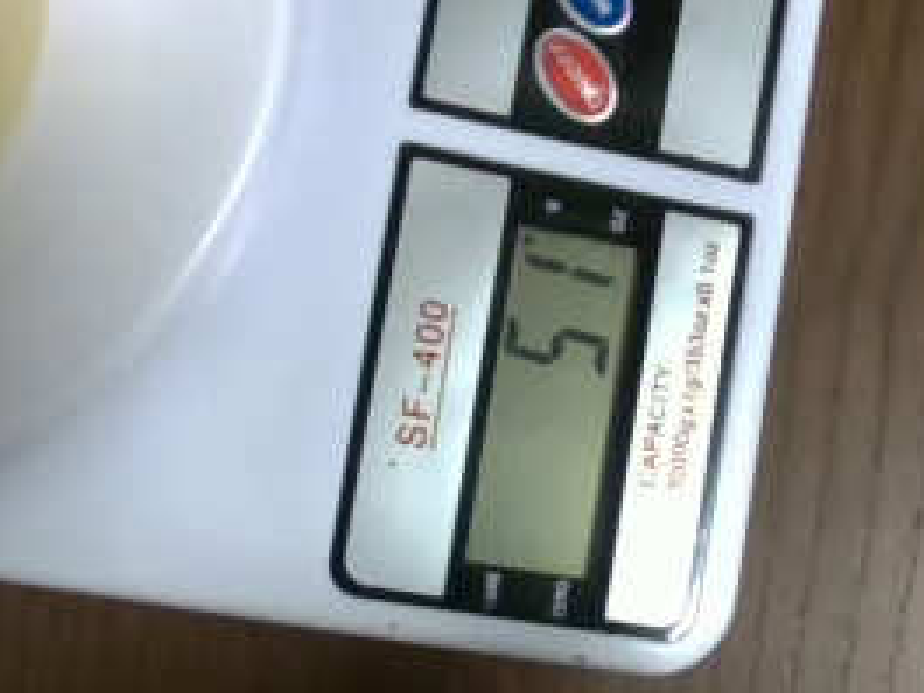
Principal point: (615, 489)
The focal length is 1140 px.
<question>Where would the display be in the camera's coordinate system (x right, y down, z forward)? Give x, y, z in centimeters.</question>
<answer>(-0.9, -1.9, 17.5)</answer>
